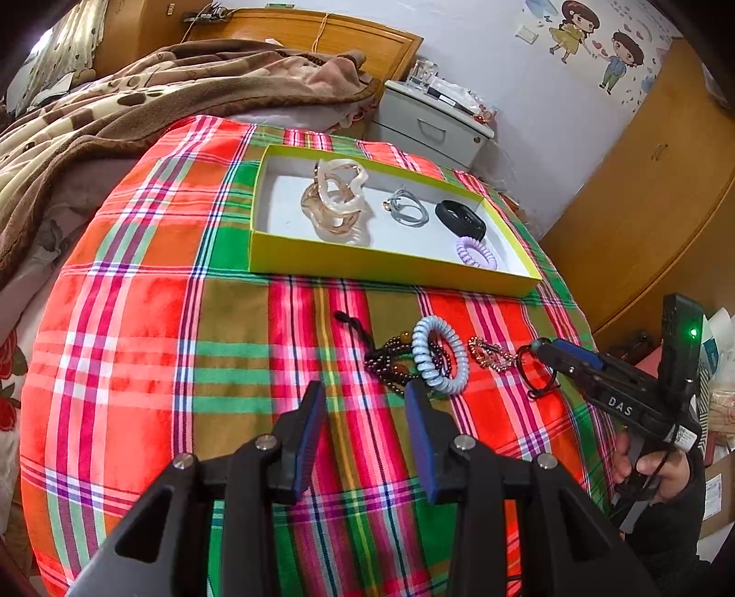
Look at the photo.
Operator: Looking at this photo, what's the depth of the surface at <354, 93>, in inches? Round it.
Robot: 26
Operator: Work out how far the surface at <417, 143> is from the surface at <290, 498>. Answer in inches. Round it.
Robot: 41
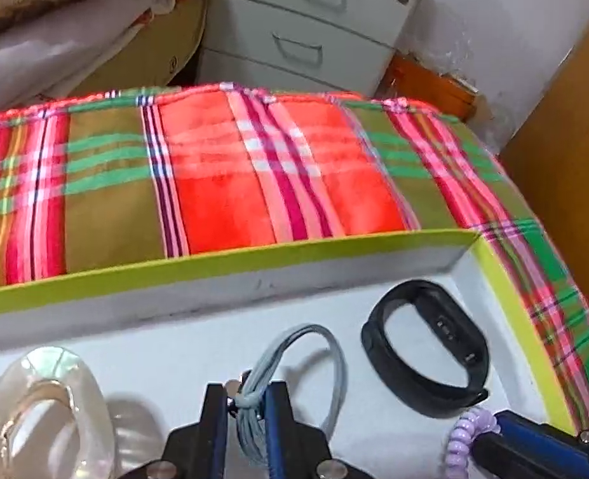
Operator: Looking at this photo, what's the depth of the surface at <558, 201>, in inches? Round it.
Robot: 37
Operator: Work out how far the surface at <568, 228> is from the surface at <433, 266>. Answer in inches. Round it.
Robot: 37
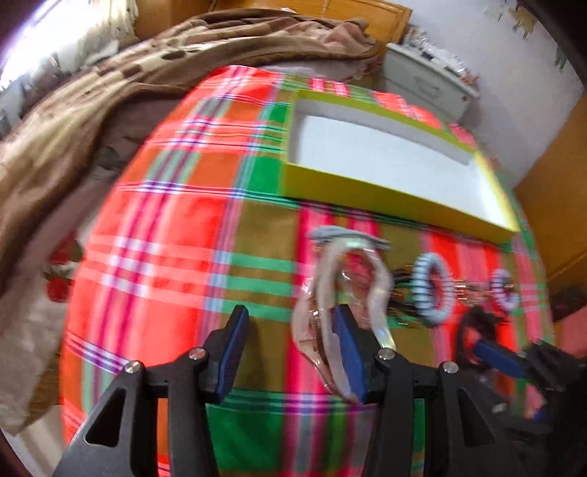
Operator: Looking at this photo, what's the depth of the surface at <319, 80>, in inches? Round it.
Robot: 12
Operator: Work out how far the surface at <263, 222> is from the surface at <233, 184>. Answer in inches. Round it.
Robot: 2
